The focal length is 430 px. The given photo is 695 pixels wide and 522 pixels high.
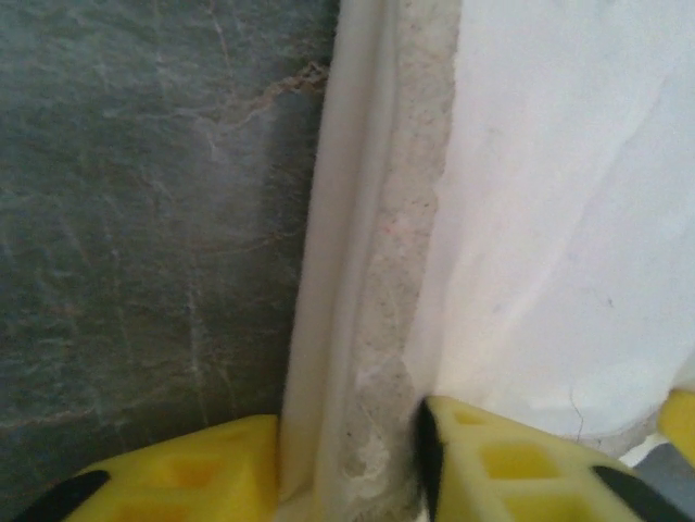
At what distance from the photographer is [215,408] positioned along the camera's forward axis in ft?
0.28

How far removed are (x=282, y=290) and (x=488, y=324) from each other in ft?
0.18

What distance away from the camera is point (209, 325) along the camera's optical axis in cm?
8.2

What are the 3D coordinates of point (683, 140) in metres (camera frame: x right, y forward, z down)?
(0.107, 0.133, -0.038)

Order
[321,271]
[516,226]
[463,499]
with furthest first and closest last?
[516,226] → [321,271] → [463,499]

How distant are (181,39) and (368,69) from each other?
0.03 metres

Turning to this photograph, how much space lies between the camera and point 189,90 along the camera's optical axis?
0.235ft

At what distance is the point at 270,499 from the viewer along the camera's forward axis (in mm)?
87

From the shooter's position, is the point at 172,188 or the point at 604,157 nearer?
the point at 172,188

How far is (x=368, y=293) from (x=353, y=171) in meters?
0.02

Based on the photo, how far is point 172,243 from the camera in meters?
0.07

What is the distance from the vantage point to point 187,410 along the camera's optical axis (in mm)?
83

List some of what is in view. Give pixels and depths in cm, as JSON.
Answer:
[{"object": "white t-shirt", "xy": [543, 218], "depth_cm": 11.2}]

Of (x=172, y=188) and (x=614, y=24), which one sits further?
(x=614, y=24)

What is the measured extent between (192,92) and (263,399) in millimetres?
62

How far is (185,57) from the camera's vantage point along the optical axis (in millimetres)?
70

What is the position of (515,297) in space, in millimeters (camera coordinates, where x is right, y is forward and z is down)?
(46, 112, 9)

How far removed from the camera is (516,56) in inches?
3.84
